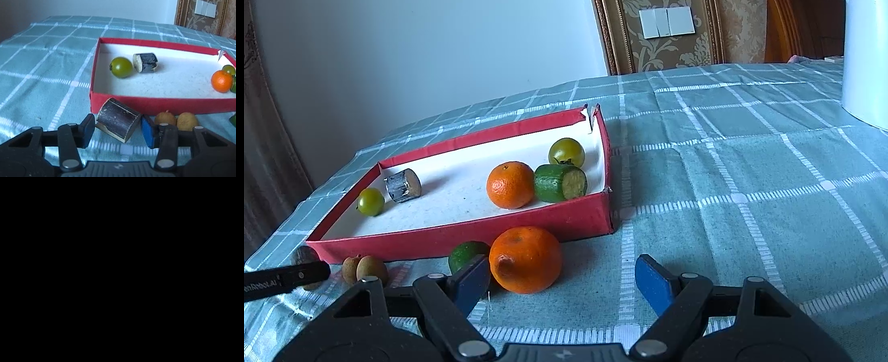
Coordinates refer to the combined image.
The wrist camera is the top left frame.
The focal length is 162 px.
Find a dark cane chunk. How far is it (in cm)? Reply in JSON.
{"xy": [118, 125], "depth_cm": 13.4}
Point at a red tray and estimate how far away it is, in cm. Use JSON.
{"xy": [166, 106], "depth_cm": 18.5}
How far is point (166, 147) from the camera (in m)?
0.07
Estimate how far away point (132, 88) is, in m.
0.24
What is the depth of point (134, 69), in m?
0.29
